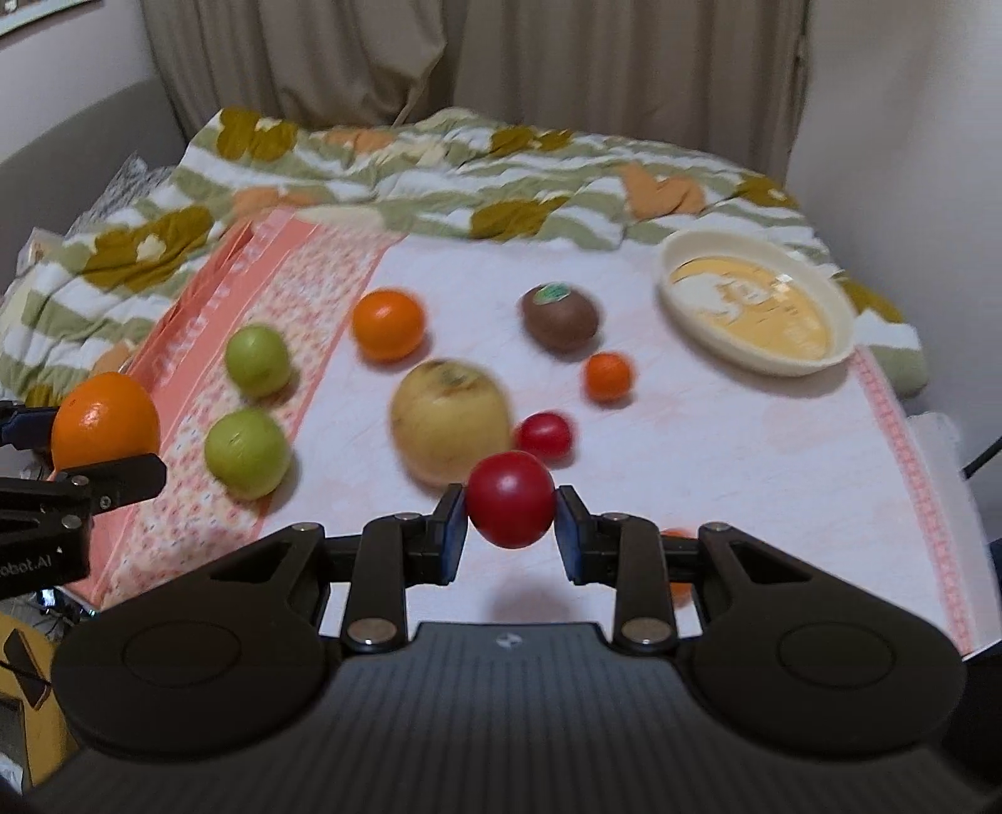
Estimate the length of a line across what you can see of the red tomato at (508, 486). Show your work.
True span ~ 2.9 cm
Edges: (506, 452), (514, 548)
Span in the image = sqrt((514 - 506)**2 + (548 - 452)**2) = 96 px
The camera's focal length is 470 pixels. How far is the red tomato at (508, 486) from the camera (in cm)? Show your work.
Depth = focal length * true span / span in the image = 470 * 2.9 / 96 = 14.2 cm
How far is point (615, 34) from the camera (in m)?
1.068
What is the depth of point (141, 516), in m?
0.238
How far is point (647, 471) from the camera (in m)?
0.275
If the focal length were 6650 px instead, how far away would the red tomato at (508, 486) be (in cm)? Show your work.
Depth = focal length * true span / span in the image = 6650 * 2.9 / 96 = 200.9 cm
